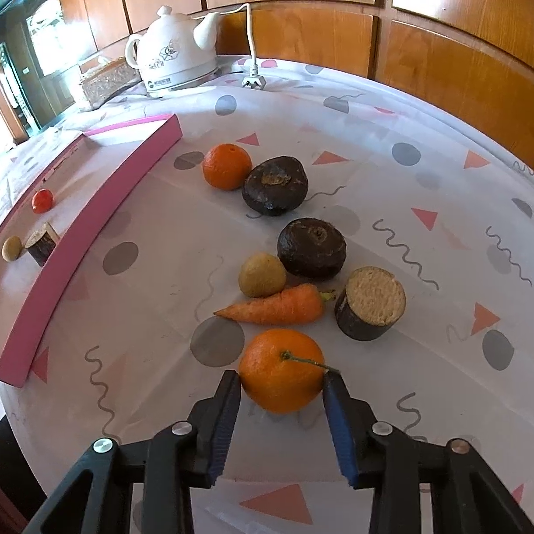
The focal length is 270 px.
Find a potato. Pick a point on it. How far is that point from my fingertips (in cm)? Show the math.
Where the fingertips would meet: at (283, 379), depth ≈ 12.9 cm
Potato: at (261, 275), depth ≈ 14.7 cm
Forward = object depth - fingertip depth = 14.7 - 12.9 = 1.8 cm
Right of the fingertips ≈ -1.1 cm
Down from the fingertips ≈ -5.3 cm
Distance = sqrt(forward^2 + right^2 + down^2) = sqrt(1.8^2 + (-1.1)^2 + (-5.3)^2) = 5.7 cm
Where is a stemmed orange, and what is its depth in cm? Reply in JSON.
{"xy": [282, 370], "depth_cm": 11.1}
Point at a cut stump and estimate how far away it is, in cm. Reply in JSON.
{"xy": [370, 302], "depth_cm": 13.2}
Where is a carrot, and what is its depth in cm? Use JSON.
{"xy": [276, 304], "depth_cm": 14.4}
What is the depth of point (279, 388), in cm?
11.0
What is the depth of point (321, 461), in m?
0.119
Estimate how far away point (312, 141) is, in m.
0.236
